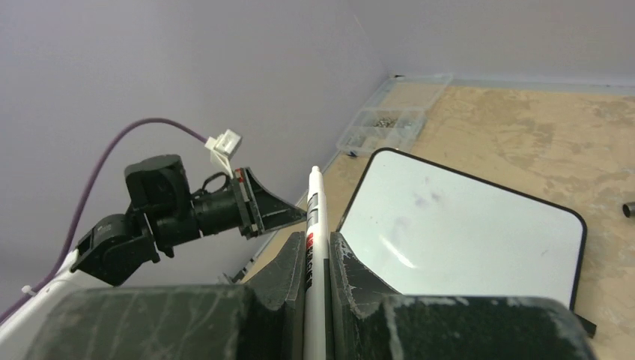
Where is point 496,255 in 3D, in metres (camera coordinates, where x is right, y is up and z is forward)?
(0.222, -0.091, 0.415)

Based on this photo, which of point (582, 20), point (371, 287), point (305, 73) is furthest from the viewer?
point (305, 73)

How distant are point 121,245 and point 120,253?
0.034 ft

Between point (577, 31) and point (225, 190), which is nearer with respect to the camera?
point (225, 190)

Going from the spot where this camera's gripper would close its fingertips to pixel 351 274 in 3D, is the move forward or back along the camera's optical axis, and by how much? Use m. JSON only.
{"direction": "back", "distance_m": 0.056}

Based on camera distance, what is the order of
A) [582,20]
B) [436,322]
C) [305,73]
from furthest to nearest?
[305,73] → [582,20] → [436,322]

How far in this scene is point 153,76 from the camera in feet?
2.09

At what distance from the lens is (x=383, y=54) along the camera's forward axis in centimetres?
91.2

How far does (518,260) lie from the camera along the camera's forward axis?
0.41m

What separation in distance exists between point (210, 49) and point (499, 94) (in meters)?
0.61

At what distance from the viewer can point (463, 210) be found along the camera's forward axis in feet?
1.46

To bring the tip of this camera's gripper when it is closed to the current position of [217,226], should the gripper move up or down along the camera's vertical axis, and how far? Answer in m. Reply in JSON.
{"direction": "down", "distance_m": 0.032}

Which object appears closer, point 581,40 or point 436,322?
point 436,322

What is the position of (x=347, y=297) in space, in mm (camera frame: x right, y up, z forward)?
(6, -26, 74)

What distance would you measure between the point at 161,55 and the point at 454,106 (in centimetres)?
62.6

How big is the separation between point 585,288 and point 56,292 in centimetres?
64.3

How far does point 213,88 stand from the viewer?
2.321ft

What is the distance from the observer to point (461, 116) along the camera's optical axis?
2.294 feet

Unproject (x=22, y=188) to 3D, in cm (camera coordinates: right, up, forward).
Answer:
(-53.5, -0.7, 57.2)

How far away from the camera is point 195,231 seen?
43.5cm

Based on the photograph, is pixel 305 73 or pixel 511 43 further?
pixel 305 73

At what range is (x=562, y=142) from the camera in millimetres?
534

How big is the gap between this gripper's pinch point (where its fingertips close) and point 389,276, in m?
0.30

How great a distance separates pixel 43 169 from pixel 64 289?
1.079 feet

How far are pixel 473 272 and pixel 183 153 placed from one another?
23.97 inches

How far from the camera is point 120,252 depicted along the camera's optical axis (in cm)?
38.8

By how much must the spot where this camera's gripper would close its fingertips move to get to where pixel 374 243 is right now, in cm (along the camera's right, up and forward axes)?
(7.0, -5.3, 29.0)
